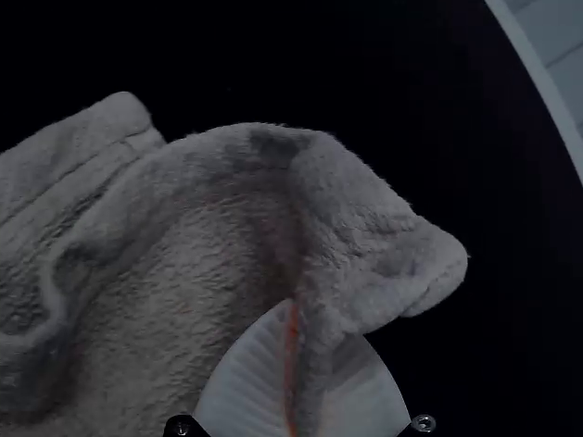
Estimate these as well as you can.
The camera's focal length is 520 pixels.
Determine whether the spot at pixel [560, 136] or the spot at pixel [558, 247] is closer to the camera. -> The nearer one is the spot at pixel [558, 247].
The spot at pixel [543, 151] — depth? No need to be exact. -> Roughly 50cm.
I'd like to know which is nearer the camera: the spot at pixel [563, 157] or the spot at pixel [493, 143]. -> The spot at pixel [493, 143] is nearer the lens.
Need depth of the spot at pixel [486, 79] from the camera. No need to be exact. -> It's about 46cm away.
Measure the straight-line distance from the spot at pixel [486, 79] to the spot at pixel [558, 247]. No need to be exact. -> Around 18cm.
How far does the camera sit from the spot at pixel [475, 89]? No need to be exact. -> I'd estimate 42cm.
What is the true 3D distance from the spot at pixel [493, 143] to the spot at pixel [543, 151]? No need to be exact. -> Estimated: 15cm.
how far is the spot at pixel [560, 136] from the spot at pixel [563, 157] in real life
No need to be exact. -> They're about 5cm apart.
